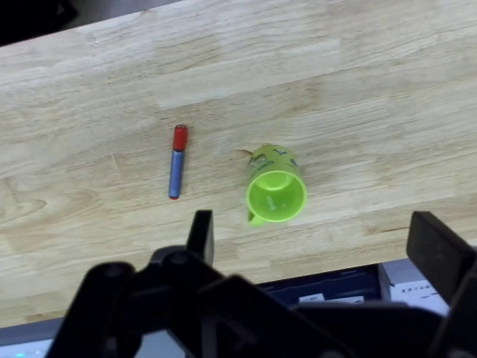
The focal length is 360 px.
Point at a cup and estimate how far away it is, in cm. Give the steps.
Location: (277, 193)
Edges: (271, 145), (278, 222)
Size in the image = sqrt((278 - 271)^2 + (222 - 145)^2) = 77 px
Real size: about 12.0 cm
Depth = focal length * real size / size in the image = 360 * 12.0 / 77 = 56.1 cm
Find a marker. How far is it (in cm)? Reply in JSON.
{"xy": [180, 139], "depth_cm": 56.4}
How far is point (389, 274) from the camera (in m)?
0.94
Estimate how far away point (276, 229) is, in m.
0.66
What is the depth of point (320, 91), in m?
0.54
